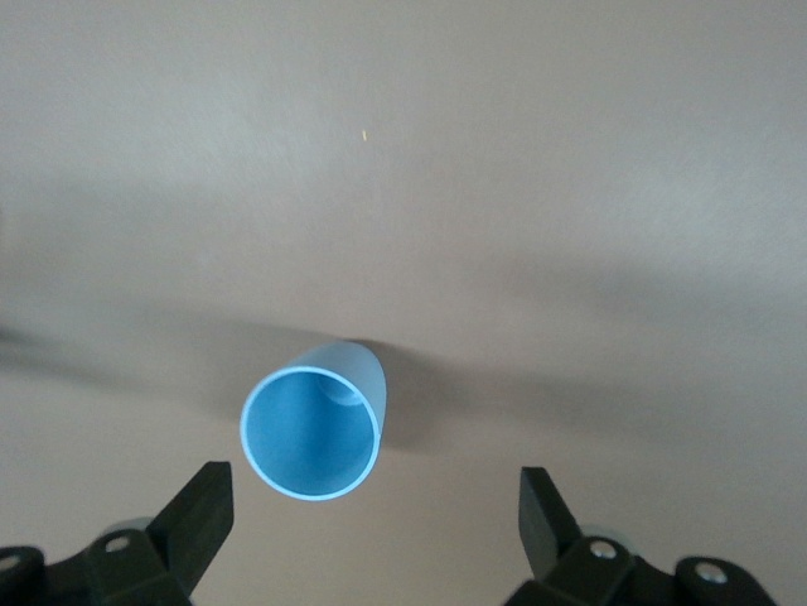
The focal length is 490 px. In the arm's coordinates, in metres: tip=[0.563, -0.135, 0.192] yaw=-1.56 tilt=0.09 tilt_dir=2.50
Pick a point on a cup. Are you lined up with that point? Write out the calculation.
Cup: at (313, 434)
Spot straight below the gripper: (408, 348)
Offset right in the picture: about -0.065 m
Offset up in the picture: about -0.049 m
Picture right, in the arm's axes = (cos(yaw), sin(yaw)) = (cos(-1.56), sin(-1.56)) = (0.011, -1.000)
Picture up, in the arm's axes = (-sin(yaw), cos(yaw)) = (1.000, 0.011)
Move = offset right * picture right + offset up * picture up = -0.065 * (0.011, -1.000) + (-0.049) * (1.000, 0.011) = (-0.050, 0.064) m
Target = tip + move = (0.563, -0.135) + (-0.050, 0.064) = (0.513, -0.071) m
Length of the move = sqrt((-0.050)^2 + 0.064^2) = 0.081 m
Lined up (within 0.02 m)? 0.081 >= 0.02, so no
